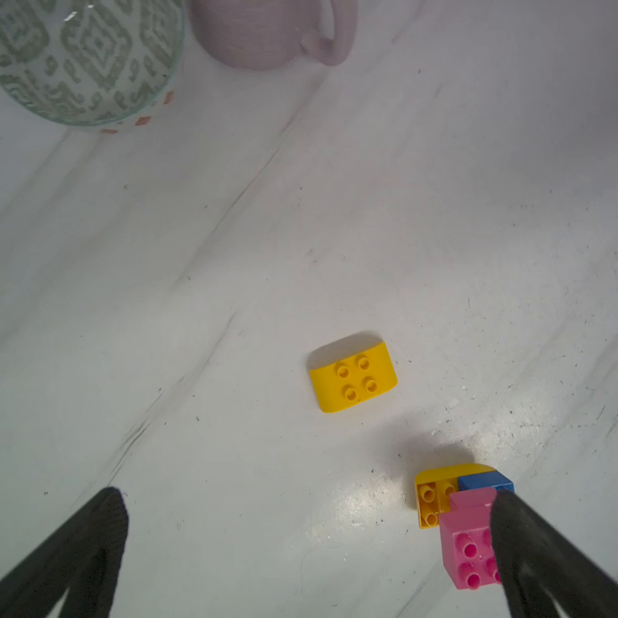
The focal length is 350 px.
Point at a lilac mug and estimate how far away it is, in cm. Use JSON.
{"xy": [251, 33], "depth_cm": 22.7}
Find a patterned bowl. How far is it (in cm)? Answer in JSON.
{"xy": [83, 58], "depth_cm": 23.3}
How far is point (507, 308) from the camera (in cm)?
27.6
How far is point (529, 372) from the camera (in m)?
0.28
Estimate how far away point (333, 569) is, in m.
0.26
